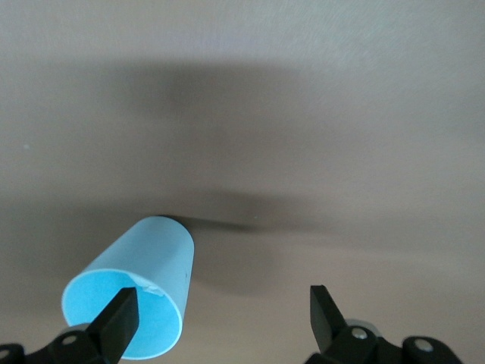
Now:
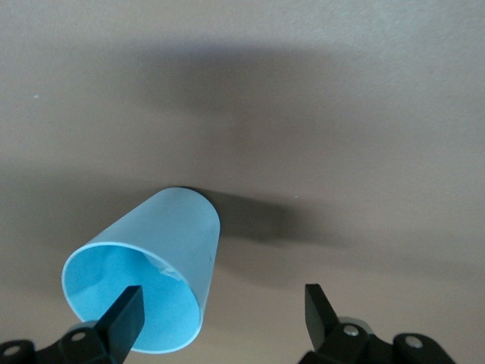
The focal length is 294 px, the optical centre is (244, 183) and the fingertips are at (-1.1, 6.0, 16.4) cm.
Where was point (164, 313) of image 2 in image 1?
[147, 326]
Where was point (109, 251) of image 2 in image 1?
[101, 277]
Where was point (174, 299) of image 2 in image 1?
[157, 313]
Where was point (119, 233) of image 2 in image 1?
[110, 262]
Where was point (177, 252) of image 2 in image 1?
[159, 271]
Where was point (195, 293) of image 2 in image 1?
[175, 305]
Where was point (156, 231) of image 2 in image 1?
[141, 256]
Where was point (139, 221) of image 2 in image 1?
[126, 249]
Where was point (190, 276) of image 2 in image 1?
[170, 291]
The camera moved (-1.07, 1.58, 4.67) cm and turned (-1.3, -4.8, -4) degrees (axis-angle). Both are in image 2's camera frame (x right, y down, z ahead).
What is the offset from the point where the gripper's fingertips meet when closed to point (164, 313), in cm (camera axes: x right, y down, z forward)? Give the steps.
In image 1: (147, 326)
Lens distortion: small
Without the rotation = (147, 326) rotated by (1.3, 4.8, 4) degrees = (165, 308)
Parallax in y = 308 − 313 = -5 px, too small to triangulate
Estimated depth ≈ 18.1 cm
Right of the camera = (x − centre x) × depth / focal length = (164 − 244) × 18.1 / 294 = -4.9 cm
Down from the camera = (y − centre y) × depth / focal length = (313 − 183) × 18.1 / 294 = 8.0 cm
From the fingertips = (right, down, depth) − fingertips = (-4.9, 8.0, 18.1) − (-1.1, 6.0, 16.4) = (-3.8, 2.0, 1.7) cm
Between the fingers? no
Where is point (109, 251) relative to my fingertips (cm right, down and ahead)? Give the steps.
In image 1: (101, 277)
Lens distortion: small, but the point shifts too little to triangulate reliably
Estimated depth ≈ 18.9 cm
Right of the camera = (x − centre x) × depth / focal length = (109 − 244) × 18.9 / 294 = -8.7 cm
Down from the camera = (y − centre y) × depth / focal length = (251 − 183) × 18.9 / 294 = 4.4 cm
From the fingertips = (right, down, depth) − fingertips = (-8.7, 4.4, 18.9) − (-1.1, 6.0, 16.4) = (-7.6, -1.6, 2.5) cm
Between the fingers? no
